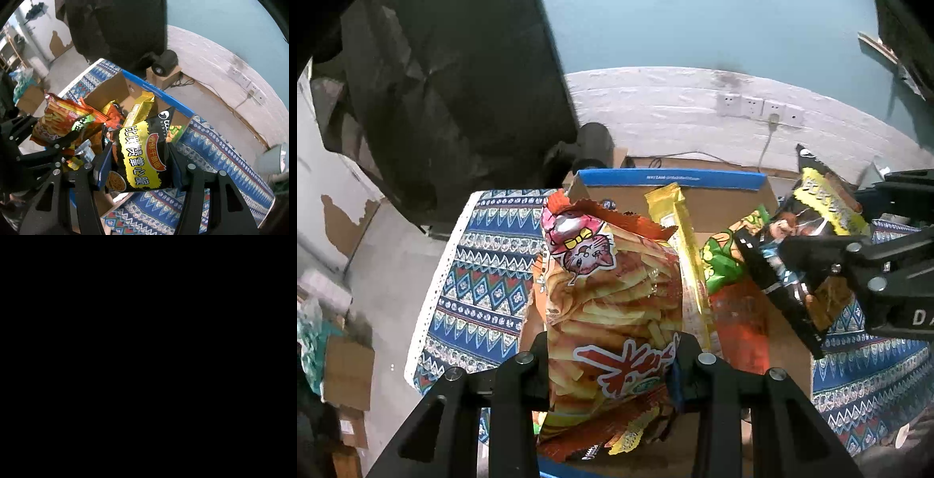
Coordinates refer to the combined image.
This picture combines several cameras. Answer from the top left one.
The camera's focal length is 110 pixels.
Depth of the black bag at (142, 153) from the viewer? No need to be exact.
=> approx. 9 centimeters
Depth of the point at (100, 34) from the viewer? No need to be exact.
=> approx. 39 centimeters
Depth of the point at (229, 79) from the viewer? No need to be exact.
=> approx. 54 centimeters
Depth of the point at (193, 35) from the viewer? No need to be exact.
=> approx. 52 centimeters
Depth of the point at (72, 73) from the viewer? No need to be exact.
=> approx. 118 centimeters
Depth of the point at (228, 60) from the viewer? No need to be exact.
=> approx. 46 centimeters
